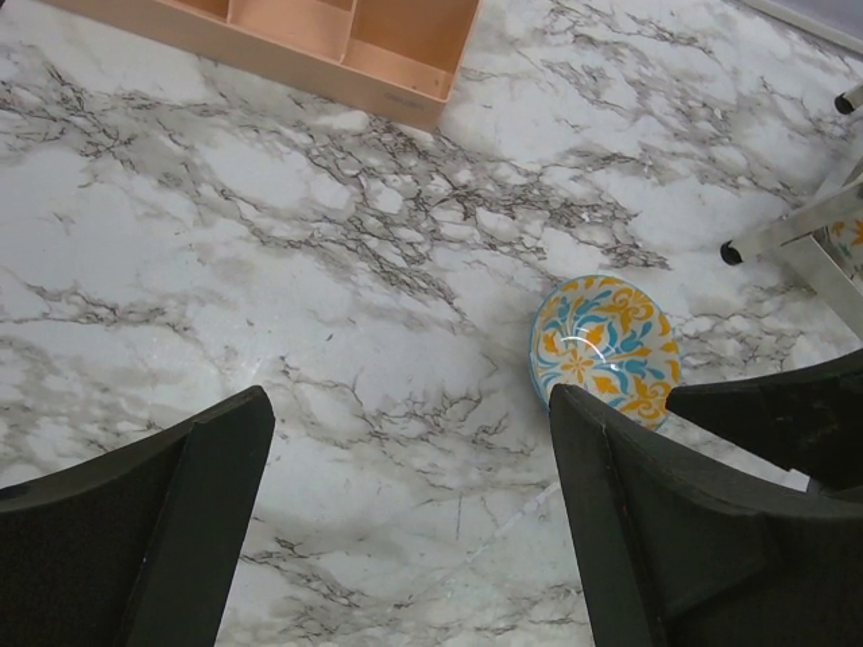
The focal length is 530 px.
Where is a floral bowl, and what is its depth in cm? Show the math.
Pixel: (600, 337)
Edges: (532, 330), (680, 364)
Size in the image = √((680 − 532)² + (364 − 330)²) = 152 px
Real size ≈ 11.1 cm
Distance = focal length × real size ÷ size in the image = 530 × 11.1 ÷ 152 = 38.7 cm
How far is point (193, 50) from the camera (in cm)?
39.1
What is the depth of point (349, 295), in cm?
38.8
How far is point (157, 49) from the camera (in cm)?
38.7
